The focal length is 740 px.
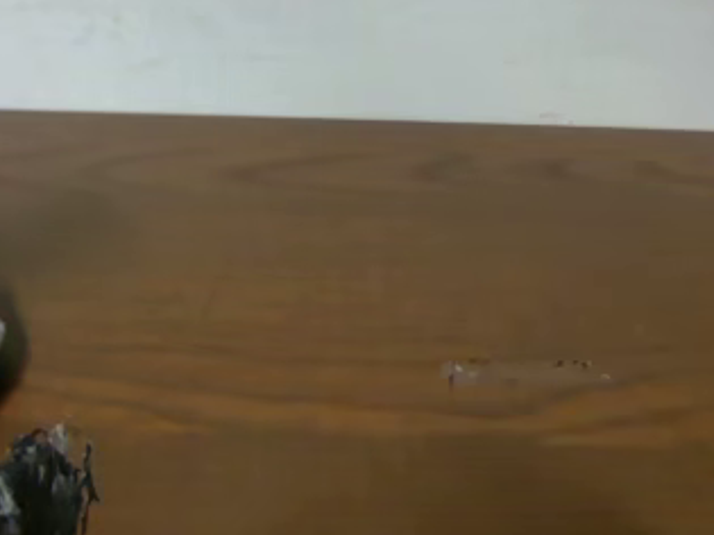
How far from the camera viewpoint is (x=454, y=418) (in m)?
0.334

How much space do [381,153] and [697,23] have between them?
267 mm

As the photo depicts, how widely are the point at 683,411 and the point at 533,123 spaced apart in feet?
1.091

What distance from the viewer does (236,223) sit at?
18.98 inches

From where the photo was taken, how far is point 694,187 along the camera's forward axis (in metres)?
0.514

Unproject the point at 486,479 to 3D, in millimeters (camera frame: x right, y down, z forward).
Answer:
(54, 87, 304)

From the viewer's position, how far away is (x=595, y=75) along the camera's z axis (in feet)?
1.894

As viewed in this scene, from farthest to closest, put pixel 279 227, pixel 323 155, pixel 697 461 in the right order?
pixel 323 155
pixel 279 227
pixel 697 461

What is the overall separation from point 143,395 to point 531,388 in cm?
18.1

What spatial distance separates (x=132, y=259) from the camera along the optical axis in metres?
0.448

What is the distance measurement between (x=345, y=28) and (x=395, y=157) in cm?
11.3

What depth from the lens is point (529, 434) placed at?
324 millimetres

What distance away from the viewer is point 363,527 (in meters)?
0.288

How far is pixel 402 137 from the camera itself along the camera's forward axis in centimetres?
58.8

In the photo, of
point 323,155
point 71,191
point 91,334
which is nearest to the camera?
point 91,334

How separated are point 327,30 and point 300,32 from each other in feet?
0.072

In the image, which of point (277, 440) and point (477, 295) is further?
point (477, 295)

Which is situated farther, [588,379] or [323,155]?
[323,155]

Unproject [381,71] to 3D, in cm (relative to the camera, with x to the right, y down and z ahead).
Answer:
(2.2, -16.0, 59.5)

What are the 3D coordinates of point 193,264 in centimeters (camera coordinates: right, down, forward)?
(-9.4, -0.2, 44.2)

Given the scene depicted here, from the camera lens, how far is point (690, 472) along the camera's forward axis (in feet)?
0.992

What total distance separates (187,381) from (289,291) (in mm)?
84

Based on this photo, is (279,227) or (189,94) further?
(189,94)
